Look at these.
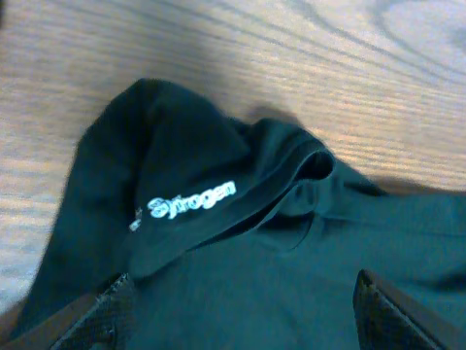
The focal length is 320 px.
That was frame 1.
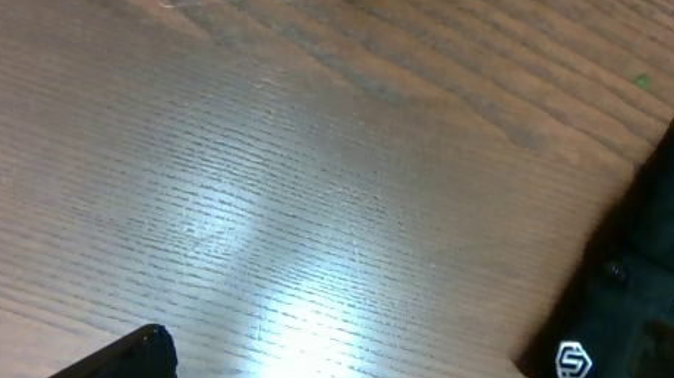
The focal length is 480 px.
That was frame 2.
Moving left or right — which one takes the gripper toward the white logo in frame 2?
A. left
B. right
B
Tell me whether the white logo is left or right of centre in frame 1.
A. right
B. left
B
